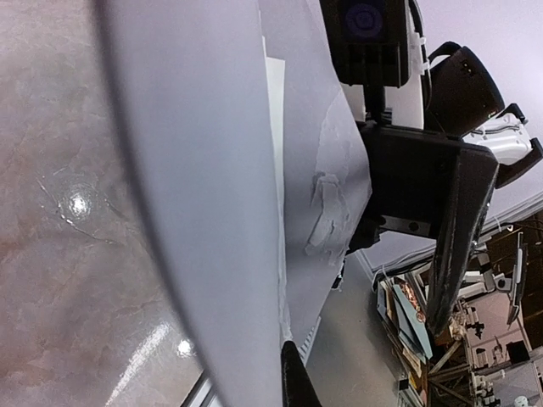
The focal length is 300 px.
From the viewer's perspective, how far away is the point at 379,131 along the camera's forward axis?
0.449ft

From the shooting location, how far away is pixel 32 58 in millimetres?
223

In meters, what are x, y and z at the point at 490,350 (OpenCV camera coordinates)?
(2.674, 1.793, 2.678)

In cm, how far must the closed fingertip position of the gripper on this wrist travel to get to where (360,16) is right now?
12.9

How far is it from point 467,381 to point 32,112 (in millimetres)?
3945

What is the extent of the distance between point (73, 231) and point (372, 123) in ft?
0.79

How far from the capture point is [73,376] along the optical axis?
0.16 m

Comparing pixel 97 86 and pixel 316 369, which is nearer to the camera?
pixel 97 86

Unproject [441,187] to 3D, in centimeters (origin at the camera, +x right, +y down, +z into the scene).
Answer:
(8.5, -0.8, 13.4)

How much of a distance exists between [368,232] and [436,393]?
383.2cm

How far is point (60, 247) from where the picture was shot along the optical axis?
0.655ft

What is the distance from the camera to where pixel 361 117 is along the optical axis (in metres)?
0.15

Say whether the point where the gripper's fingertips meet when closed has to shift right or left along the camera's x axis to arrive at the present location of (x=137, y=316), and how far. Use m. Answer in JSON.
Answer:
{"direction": "left", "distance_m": 0.119}

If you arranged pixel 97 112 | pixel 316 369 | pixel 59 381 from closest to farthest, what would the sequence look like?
pixel 59 381 → pixel 97 112 → pixel 316 369

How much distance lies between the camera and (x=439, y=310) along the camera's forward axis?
0.10 m

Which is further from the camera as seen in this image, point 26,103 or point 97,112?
point 97,112

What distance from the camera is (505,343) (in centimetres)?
259.5

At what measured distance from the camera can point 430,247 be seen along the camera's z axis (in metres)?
0.69

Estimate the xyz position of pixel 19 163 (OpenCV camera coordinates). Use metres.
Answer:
(-0.215, -0.035, 0.189)

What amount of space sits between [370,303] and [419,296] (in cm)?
60.6

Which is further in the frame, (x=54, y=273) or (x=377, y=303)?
(x=377, y=303)

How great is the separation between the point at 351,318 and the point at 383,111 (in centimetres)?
50.5

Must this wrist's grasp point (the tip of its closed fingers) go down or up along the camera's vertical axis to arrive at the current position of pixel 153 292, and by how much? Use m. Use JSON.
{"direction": "down", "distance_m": 0.032}

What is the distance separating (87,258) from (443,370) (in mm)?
3882

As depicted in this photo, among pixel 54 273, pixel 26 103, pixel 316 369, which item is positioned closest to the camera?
pixel 54 273

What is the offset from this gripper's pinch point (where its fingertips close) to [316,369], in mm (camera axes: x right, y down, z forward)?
(63, 192, 299)

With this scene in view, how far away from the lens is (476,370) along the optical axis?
2433 millimetres
